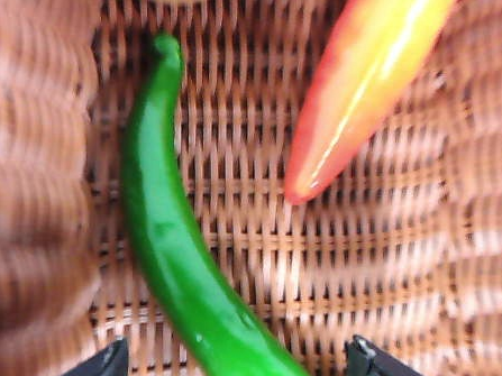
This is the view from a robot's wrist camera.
(1) Scanning the picture right to left like Arabic text, which would you reach first, the orange carrot at 366,76 or the pepper at 210,306?
Solution: the orange carrot
(2) If a reach ended at the pepper at 210,306 instead of the orange carrot at 366,76, which way must the arm go to fix it, right or left?
Solution: right
(3) If fog creeps into the image from the bottom edge, which of the orange carrot at 366,76 or the pepper at 210,306 is swallowed first?
Solution: the pepper
